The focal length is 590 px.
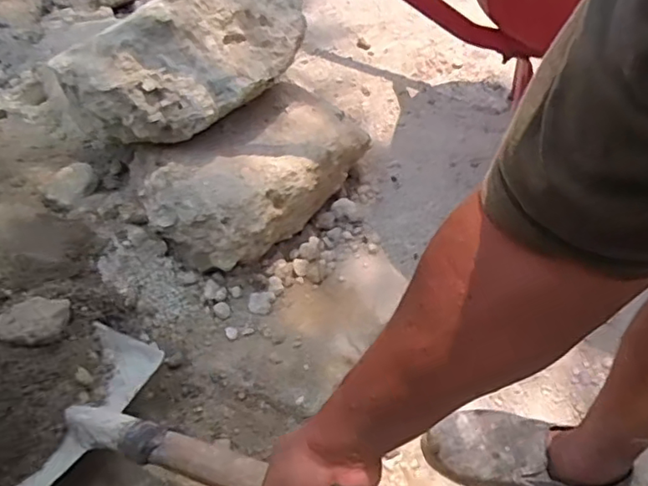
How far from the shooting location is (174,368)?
83.3 cm

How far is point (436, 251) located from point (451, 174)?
836 mm

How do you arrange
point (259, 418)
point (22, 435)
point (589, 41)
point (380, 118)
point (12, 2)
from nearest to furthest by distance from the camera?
point (589, 41)
point (22, 435)
point (259, 418)
point (380, 118)
point (12, 2)

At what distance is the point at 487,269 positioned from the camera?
1.038 ft

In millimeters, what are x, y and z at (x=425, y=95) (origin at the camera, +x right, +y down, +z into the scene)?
(221, -320, 1270)

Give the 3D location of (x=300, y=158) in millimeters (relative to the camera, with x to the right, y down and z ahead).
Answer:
(-36, -130, 910)

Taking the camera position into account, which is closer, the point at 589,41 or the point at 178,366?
the point at 589,41

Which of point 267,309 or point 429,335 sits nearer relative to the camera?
point 429,335

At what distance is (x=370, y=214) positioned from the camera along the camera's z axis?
1.054m

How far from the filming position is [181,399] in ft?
2.643

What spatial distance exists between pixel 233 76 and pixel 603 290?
0.675 metres

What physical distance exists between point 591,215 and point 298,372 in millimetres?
659

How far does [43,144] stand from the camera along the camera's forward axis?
961 mm

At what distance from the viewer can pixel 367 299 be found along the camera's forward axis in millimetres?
957

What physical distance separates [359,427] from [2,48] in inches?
50.40

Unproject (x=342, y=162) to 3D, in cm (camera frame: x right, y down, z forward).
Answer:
(3.2, -13.6, 99.8)

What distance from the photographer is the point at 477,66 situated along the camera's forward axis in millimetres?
1340

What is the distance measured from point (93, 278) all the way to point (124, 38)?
0.325 m

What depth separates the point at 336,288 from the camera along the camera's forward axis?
0.963 m

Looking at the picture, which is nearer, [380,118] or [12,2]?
[380,118]

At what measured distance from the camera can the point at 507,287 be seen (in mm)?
312

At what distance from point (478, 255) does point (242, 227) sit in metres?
0.571

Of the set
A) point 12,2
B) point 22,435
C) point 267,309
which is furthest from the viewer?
point 12,2
